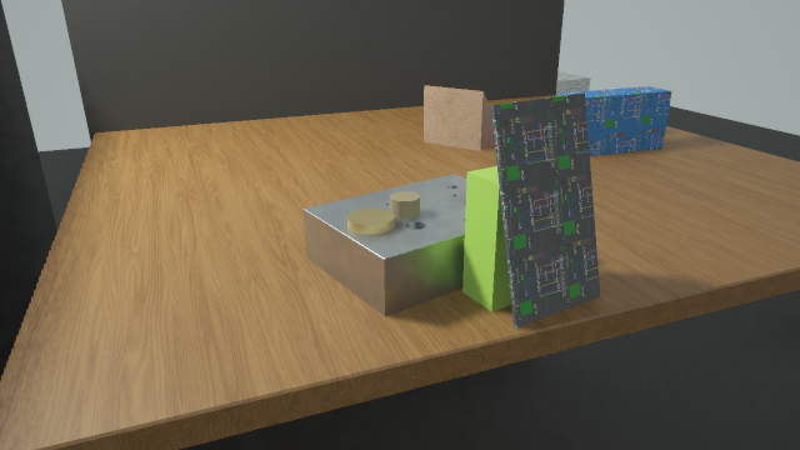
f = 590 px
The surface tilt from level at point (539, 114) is 76°.
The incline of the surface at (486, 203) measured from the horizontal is 90°.
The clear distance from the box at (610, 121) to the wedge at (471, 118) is 0.11 m.
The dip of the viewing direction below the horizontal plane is 22°.
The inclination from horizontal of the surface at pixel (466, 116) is 90°.
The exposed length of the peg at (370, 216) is 0.01 m.
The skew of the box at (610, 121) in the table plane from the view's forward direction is 70°.
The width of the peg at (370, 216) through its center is 0.05 m.
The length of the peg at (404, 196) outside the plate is 0.02 m.
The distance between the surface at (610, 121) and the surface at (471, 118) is 0.24 m.
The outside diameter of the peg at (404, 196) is 0.03 m.
